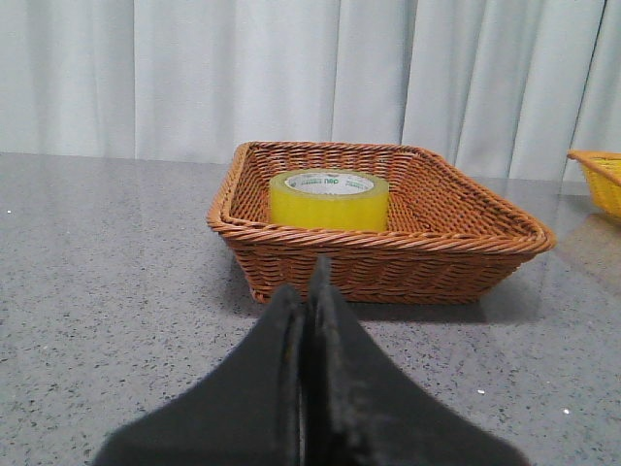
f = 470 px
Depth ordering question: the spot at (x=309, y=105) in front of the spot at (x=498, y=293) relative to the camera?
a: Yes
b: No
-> b
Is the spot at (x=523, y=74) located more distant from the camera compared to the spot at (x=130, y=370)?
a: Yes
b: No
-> a
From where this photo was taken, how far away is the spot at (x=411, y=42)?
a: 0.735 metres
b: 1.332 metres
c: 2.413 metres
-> a
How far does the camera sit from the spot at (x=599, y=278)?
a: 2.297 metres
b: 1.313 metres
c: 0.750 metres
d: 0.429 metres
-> d
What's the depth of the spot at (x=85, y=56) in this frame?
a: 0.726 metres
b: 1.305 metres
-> a
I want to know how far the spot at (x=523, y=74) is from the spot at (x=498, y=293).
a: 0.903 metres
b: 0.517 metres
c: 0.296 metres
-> b
